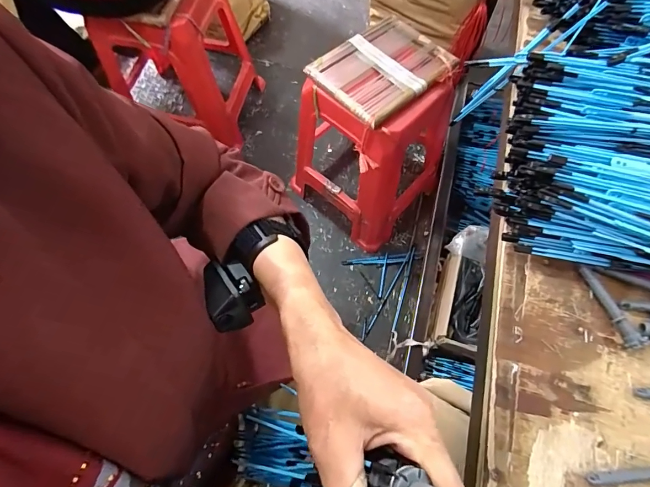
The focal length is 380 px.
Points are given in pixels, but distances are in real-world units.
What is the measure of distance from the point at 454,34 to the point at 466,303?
893 millimetres

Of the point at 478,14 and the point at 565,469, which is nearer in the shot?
the point at 565,469

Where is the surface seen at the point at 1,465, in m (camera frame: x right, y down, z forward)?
(-0.119, 0.082, 0.156)

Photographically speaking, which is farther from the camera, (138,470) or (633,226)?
(633,226)

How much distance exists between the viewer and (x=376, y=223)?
1155 mm

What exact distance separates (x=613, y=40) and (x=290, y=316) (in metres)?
0.504

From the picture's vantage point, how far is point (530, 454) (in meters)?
0.330

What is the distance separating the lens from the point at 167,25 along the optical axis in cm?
101.2

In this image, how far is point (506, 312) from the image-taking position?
1.240 feet

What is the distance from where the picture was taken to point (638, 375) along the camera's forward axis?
355 mm

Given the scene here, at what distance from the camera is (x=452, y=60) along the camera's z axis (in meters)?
0.894

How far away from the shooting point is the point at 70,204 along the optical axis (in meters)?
0.196

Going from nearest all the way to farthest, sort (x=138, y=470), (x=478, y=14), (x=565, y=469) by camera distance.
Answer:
(x=138, y=470) < (x=565, y=469) < (x=478, y=14)

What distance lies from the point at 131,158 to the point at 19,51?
80mm

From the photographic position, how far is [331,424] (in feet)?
0.673

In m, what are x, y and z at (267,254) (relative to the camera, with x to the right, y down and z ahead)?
(-0.042, 0.008, 0.293)

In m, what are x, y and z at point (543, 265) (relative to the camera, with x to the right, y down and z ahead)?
(0.236, 0.023, 0.398)

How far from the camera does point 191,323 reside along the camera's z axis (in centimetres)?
26.3

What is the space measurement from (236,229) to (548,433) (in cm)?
32.5

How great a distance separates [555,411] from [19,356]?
0.392 m

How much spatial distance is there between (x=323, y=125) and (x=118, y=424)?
3.657 ft

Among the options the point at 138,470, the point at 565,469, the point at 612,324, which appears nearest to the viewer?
the point at 138,470

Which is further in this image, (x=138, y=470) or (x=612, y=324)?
(x=612, y=324)
